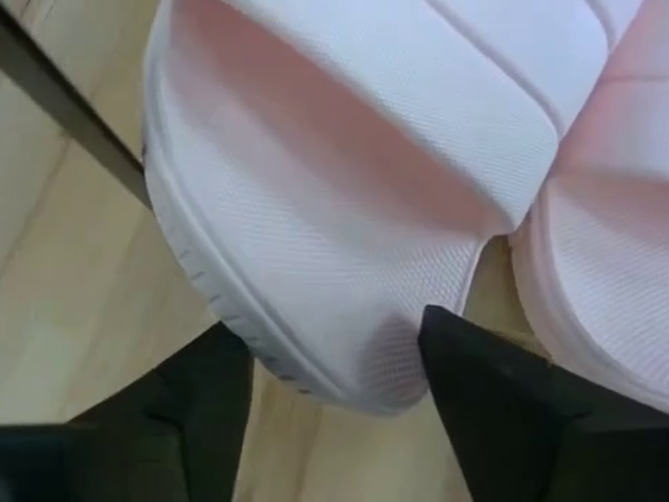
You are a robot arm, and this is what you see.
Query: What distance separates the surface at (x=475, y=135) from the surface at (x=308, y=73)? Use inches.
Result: The straight-line distance between the surface at (x=475, y=135) and the surface at (x=308, y=73) is 1.6 inches.
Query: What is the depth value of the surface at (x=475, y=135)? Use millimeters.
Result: The distance from the camera to the surface at (x=475, y=135) is 106 millimeters.
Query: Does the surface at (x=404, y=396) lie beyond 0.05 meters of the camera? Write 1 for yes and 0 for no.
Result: 1
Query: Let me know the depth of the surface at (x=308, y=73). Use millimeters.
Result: Relative to the camera, the surface at (x=308, y=73) sits at a depth of 96 millimeters.
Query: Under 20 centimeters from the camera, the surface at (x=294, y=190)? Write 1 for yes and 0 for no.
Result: 1
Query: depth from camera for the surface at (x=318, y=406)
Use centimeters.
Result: The camera is separated from the surface at (x=318, y=406) by 17.9 centimeters.
